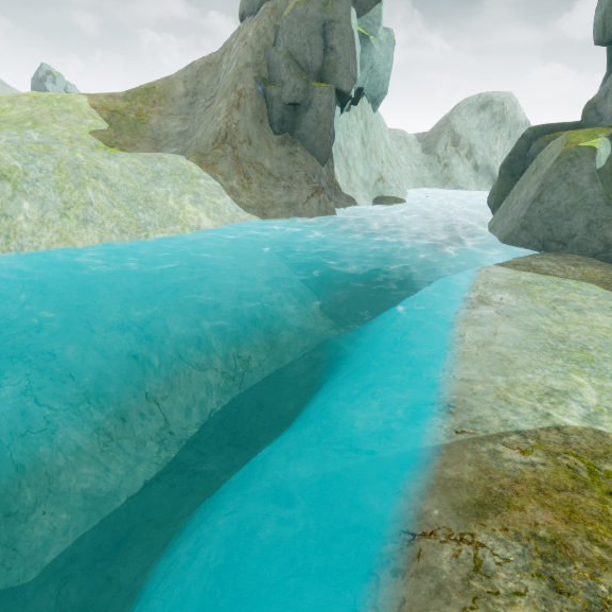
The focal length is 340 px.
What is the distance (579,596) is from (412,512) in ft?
5.90

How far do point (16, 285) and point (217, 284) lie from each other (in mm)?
7526

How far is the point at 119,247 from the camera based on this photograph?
14.8 meters

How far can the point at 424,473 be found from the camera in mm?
5271

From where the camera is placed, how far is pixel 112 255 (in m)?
14.5

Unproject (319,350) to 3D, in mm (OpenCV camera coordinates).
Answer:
(642, 2099, 16131)

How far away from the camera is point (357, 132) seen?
29646 millimetres

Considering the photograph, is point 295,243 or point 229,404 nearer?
point 229,404

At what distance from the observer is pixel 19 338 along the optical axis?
11.1 metres

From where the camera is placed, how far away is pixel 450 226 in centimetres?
4447

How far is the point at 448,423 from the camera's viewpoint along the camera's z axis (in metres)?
6.17

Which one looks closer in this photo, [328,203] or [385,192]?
[328,203]

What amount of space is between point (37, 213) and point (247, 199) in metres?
11.3

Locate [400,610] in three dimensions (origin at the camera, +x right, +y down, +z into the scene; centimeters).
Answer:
(99, 320, 364)

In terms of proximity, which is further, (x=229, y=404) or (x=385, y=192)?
(x=385, y=192)

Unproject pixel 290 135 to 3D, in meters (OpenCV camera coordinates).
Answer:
(-1.21, -12.81, 25.23)

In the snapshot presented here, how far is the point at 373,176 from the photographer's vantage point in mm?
31003

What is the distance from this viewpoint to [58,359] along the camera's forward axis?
36.1 ft

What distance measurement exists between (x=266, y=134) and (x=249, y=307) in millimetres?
15043

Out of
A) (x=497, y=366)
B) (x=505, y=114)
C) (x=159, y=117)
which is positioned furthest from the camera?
(x=505, y=114)

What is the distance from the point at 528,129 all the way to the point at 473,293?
17848 millimetres

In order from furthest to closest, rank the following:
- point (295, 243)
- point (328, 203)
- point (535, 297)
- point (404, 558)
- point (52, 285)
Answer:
point (328, 203) → point (295, 243) → point (52, 285) → point (535, 297) → point (404, 558)

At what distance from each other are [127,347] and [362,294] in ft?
51.3
